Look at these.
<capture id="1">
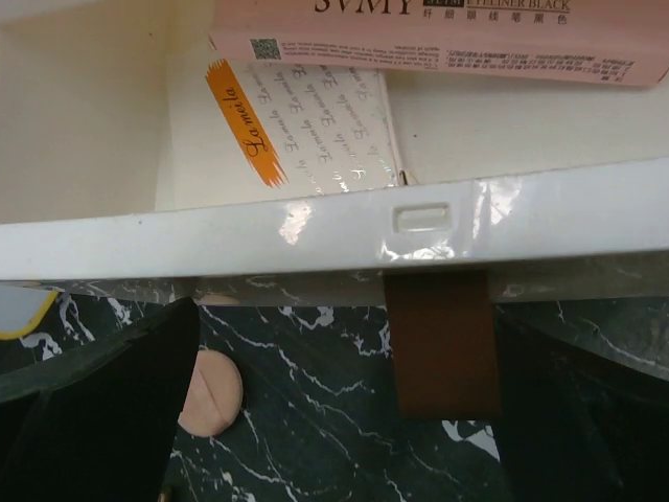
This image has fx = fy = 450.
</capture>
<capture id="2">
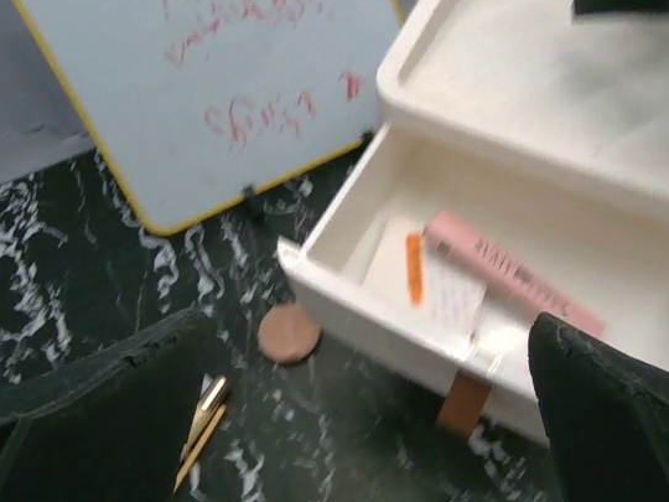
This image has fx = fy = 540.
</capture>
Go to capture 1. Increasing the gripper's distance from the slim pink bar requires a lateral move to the left.
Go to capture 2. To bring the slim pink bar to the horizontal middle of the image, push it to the left.
